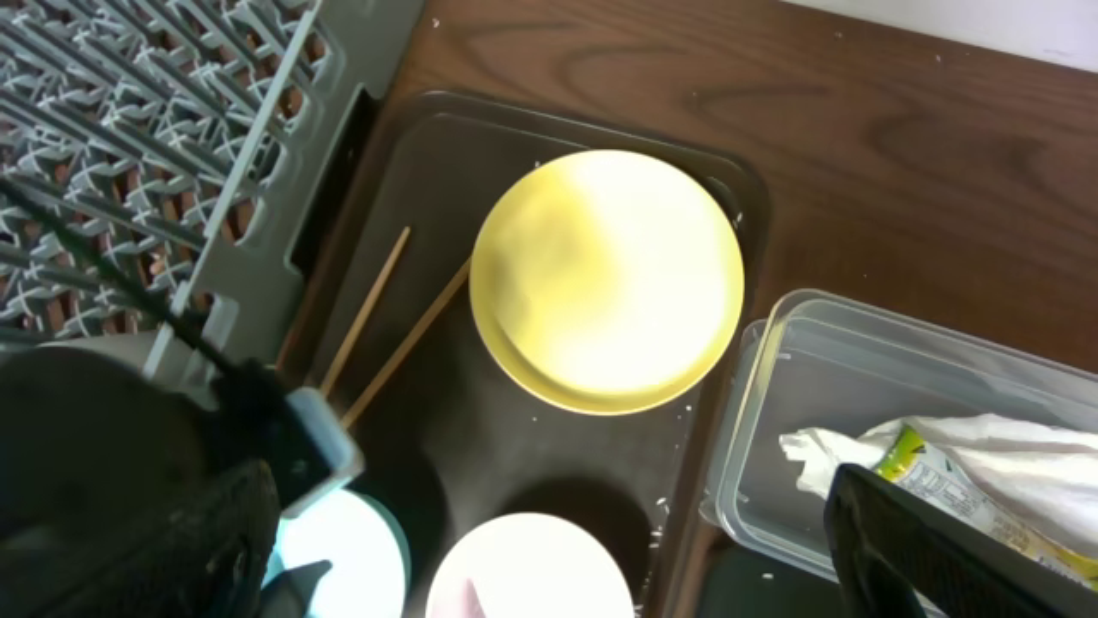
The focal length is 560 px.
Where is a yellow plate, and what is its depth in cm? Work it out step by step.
Position in the image: (608, 268)
Opposite edges: (470, 283), (742, 283)
Size in pixels = 742 - 470 = 272 px
True size: about 18.5 cm
Depth = focal length * true size / size in pixels = 560 * 18.5 / 272 = 38.1 cm
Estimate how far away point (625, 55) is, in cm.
44.0
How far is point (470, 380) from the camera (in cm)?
39.3
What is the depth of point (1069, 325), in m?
0.366
